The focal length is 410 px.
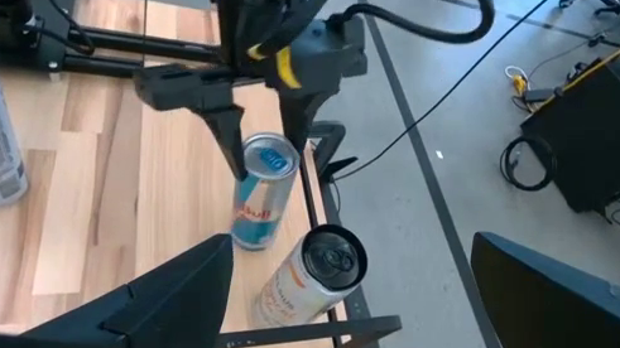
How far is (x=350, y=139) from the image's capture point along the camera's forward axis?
1889mm

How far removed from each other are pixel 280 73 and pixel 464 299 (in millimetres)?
1578

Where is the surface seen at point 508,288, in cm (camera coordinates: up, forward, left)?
(-2.5, 8.8, -4.3)

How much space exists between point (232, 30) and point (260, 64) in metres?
0.032

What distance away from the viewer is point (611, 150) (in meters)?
1.954

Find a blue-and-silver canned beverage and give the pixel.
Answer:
[260,194]

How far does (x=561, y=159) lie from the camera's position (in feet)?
7.095

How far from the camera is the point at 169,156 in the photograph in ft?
1.607

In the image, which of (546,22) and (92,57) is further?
(546,22)

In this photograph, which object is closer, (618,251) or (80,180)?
(80,180)

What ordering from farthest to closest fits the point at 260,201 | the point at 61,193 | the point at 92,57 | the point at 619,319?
the point at 92,57
the point at 61,193
the point at 260,201
the point at 619,319

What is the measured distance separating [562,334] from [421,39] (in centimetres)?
277.3

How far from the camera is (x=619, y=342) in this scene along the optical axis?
0.195 ft

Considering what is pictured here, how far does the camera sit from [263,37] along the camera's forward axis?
0.286m

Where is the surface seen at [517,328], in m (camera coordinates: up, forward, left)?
(-0.033, 0.085, -0.044)

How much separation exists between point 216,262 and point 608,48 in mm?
4493

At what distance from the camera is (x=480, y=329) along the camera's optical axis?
5.082 feet

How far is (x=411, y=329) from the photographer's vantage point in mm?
1451
